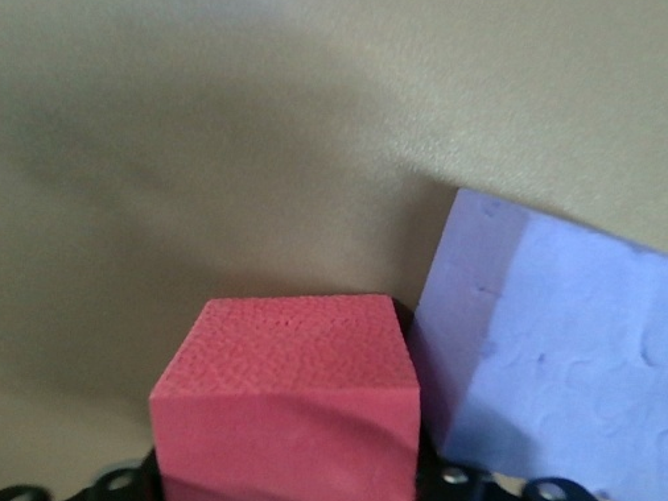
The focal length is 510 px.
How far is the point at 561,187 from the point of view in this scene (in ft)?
0.53

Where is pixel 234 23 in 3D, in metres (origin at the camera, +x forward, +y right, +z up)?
(0.148, -0.029, 0.067)

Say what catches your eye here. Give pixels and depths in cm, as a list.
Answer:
- tilted purple cube [576, 361]: 11.3 cm
- red block [285, 414]: 11.2 cm

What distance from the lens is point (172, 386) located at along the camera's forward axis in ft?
0.37

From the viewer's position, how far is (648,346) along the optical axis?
112mm

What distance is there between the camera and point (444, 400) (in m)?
0.13

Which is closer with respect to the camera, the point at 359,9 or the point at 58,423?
the point at 359,9

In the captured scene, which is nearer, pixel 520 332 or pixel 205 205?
pixel 520 332

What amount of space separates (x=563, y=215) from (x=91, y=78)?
152mm

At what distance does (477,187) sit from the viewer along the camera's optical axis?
16.1 centimetres

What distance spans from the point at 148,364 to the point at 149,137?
0.07 metres

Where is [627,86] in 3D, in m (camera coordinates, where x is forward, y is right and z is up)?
(0.155, 0.090, 0.051)

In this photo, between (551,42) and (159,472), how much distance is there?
0.522ft

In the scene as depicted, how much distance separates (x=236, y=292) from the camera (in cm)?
16.6

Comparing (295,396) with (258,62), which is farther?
(258,62)

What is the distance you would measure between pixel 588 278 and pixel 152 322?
0.424ft

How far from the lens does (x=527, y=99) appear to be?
0.15 meters

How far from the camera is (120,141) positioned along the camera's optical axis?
0.15 m
